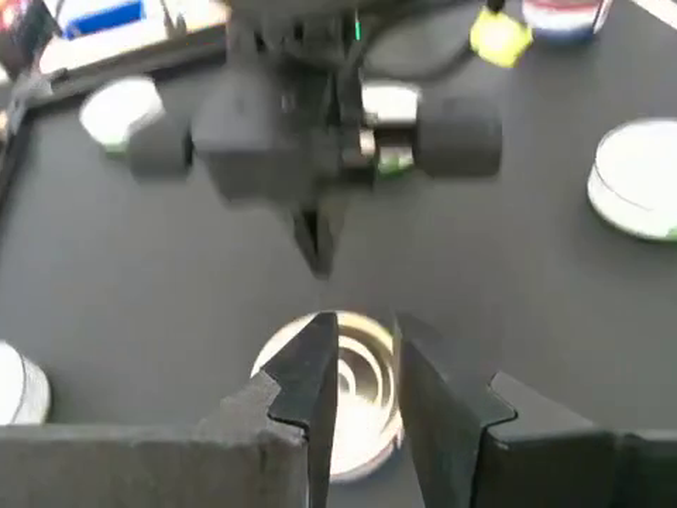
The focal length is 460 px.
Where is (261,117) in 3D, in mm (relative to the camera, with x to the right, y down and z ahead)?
(-28, -50, 168)

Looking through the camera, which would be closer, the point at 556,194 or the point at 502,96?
the point at 556,194

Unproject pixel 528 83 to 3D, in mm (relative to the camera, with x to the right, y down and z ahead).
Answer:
(178, -160, 435)

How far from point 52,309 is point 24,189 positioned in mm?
188

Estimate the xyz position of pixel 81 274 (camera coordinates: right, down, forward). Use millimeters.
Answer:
(-222, 18, 385)

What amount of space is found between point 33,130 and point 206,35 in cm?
24.5

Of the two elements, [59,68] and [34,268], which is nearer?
[34,268]

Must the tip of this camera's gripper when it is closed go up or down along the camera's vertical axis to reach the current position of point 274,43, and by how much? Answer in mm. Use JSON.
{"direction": "up", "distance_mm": 109}

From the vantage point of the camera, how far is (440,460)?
7.6cm

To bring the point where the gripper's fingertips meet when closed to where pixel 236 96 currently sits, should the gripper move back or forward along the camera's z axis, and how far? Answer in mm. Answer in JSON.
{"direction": "forward", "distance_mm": 65}

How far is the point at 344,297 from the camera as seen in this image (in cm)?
32.5

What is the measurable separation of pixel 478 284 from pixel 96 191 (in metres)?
0.377

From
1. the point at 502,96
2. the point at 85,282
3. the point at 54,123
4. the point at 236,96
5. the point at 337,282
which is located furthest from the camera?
the point at 54,123

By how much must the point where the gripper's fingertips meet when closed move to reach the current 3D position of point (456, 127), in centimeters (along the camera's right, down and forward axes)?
(4.4, -7.5, 9.2)

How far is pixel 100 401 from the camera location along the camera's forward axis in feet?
1.006

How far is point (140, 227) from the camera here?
1.337 feet

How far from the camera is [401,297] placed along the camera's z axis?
31.7cm

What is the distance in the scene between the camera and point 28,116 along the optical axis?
56.1cm

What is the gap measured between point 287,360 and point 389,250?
27.1 centimetres

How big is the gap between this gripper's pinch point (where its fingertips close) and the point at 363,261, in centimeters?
23.3

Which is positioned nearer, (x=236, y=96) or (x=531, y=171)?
(x=236, y=96)

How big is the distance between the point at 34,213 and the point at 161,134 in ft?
1.017

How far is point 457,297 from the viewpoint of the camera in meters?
0.310

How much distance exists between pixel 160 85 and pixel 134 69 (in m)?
0.044

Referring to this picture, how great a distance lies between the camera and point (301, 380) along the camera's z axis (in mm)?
70

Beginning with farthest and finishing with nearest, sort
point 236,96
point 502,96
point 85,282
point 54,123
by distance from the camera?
1. point 54,123
2. point 502,96
3. point 85,282
4. point 236,96

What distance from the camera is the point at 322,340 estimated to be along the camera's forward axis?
0.286 ft
